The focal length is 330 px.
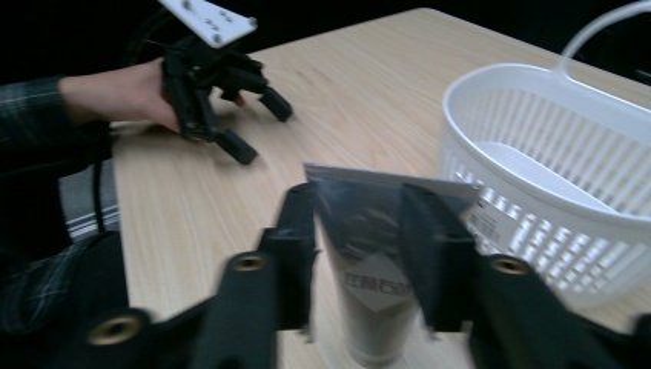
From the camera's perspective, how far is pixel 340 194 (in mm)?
108

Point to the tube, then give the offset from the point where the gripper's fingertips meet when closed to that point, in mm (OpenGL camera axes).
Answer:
(369, 292), offset (11, -41, -34)

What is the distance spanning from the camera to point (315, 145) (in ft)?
1.198

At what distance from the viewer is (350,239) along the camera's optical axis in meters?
0.121

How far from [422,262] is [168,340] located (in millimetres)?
57

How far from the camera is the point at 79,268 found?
31.6 cm

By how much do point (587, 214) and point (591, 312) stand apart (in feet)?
0.356

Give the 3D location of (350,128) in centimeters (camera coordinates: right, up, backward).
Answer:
(2.9, 6.4, -38.2)

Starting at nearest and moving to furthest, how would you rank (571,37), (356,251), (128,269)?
(356,251), (128,269), (571,37)

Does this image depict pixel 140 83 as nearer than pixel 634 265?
No

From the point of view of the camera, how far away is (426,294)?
79 mm

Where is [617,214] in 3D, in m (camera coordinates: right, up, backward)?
(0.130, -0.013, -0.146)

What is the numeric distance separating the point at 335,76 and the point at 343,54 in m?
0.073

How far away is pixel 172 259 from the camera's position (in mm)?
270

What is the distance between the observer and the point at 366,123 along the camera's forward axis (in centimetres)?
38.6

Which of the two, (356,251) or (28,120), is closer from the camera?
(356,251)

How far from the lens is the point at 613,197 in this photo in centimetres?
23.3

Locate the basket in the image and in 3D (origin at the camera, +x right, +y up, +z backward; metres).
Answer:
(553, 162), at (0.182, 0.018, -0.264)

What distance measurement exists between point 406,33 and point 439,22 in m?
0.079
